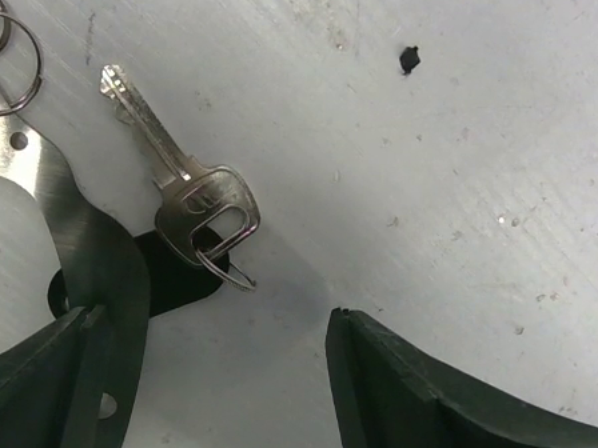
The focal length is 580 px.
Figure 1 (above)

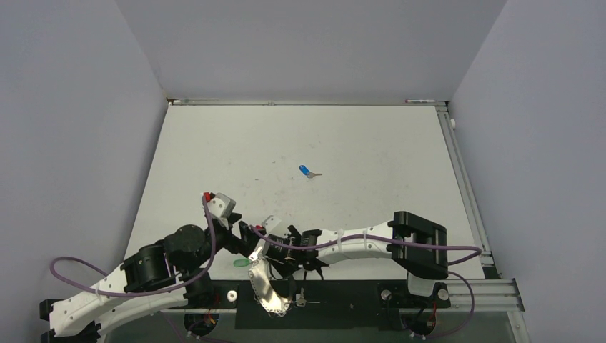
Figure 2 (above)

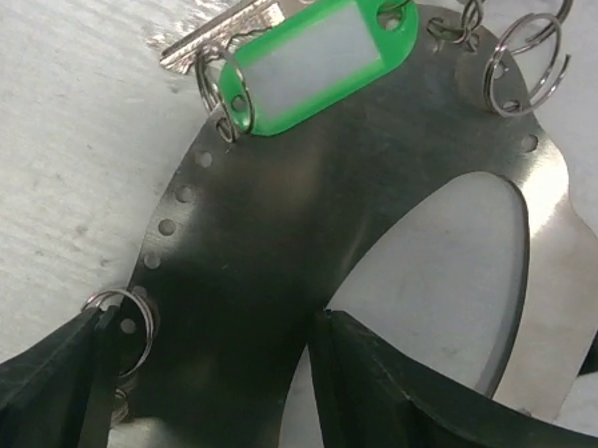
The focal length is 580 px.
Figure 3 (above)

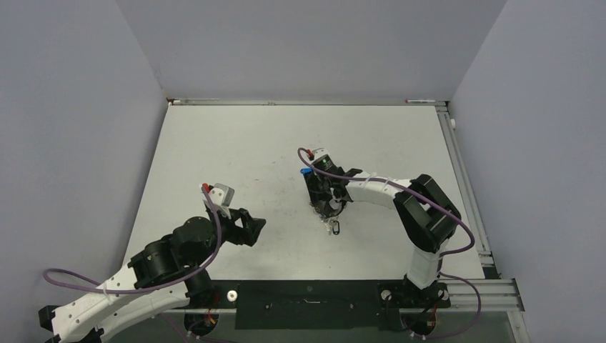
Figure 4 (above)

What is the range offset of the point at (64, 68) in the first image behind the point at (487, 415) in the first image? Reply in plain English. The front-to-back separation from the point at (487, 415) in the first image back to the point at (64, 68) in the first image is 1.9 inches.
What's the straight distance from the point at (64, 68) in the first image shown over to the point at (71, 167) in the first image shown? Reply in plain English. Straight-line distance, the point at (64, 68) in the first image shown to the point at (71, 167) in the first image shown: 0.9 inches.
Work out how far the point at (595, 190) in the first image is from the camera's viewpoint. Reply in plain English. The camera sees the point at (595, 190) in the first image at a depth of 6.3 inches.
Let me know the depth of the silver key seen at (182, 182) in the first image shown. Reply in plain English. The silver key seen at (182, 182) in the first image shown appears at a camera distance of 5.6 inches.
